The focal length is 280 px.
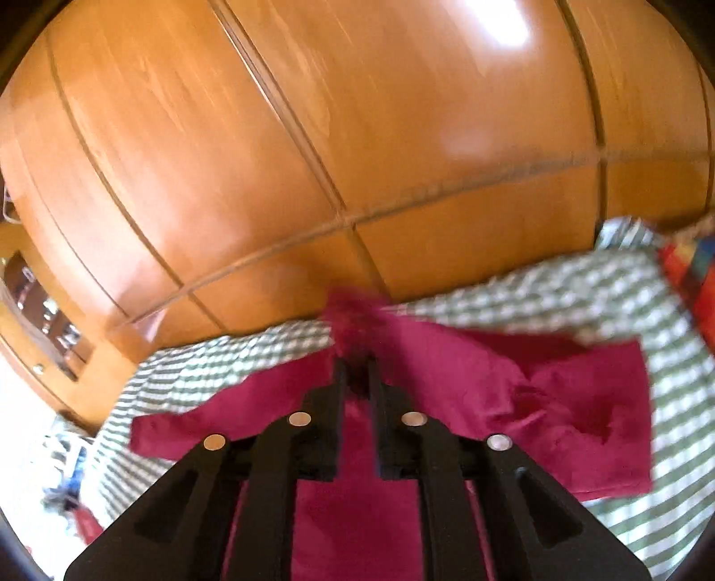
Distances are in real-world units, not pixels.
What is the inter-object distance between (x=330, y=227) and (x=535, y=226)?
0.935ft

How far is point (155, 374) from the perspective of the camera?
0.572 m

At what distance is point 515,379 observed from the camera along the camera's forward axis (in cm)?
21.0

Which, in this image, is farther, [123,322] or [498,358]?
[123,322]

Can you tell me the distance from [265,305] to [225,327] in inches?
5.96

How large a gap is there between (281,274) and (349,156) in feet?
0.737

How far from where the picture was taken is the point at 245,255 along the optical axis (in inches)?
16.54

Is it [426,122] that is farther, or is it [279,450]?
[426,122]

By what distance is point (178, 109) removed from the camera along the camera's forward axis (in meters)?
0.246

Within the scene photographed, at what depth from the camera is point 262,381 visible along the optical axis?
35.3cm

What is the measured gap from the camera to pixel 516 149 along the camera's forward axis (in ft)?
0.820

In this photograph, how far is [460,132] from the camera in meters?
0.252

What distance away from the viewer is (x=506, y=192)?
29.1cm

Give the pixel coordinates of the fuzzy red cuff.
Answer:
(353, 317)

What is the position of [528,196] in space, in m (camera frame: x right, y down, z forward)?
(0.219, -0.130, 0.286)

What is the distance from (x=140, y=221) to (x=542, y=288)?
2.123 feet

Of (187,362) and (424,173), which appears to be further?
(187,362)

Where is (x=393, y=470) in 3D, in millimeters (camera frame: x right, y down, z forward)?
(10, 45, 63)
